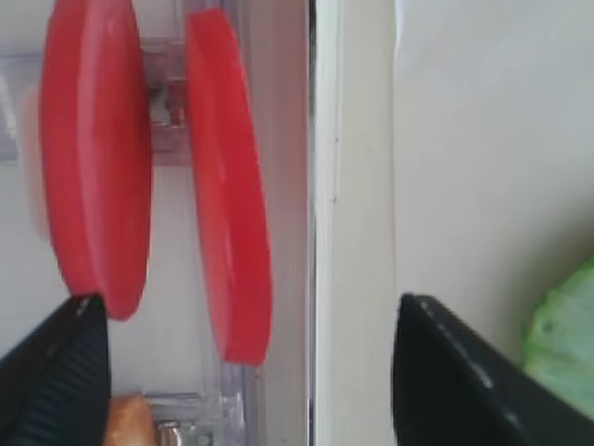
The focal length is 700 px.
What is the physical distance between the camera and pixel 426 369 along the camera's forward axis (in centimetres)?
10.4

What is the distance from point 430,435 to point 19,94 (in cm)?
15.5

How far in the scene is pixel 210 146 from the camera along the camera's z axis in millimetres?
135

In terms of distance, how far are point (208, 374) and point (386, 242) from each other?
0.260 feet

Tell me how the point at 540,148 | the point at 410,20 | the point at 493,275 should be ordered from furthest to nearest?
1. the point at 493,275
2. the point at 540,148
3. the point at 410,20

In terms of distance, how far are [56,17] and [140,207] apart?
0.057 metres

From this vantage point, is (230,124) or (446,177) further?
(446,177)

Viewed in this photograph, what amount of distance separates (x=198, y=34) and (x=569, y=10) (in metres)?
0.114

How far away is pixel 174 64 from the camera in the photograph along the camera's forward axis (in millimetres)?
197

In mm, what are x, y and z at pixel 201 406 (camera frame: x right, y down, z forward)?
(-35, 66, 257)

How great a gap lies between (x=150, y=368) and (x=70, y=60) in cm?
15.1

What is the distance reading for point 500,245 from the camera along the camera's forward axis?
0.770 feet

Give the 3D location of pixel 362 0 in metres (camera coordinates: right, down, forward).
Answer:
(0.019, -0.063, 0.196)

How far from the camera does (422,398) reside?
0.107 meters

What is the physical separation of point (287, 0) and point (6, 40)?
0.269 feet

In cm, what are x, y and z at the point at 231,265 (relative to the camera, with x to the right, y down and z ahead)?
(-1.3, 0.8, 13.4)

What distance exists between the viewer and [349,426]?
266mm

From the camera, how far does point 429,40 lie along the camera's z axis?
0.664 feet

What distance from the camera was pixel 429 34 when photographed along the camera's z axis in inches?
7.94

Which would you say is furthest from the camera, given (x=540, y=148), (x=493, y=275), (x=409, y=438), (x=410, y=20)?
(x=493, y=275)

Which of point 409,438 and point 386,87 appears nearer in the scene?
point 409,438

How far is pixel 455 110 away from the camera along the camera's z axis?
0.213 m
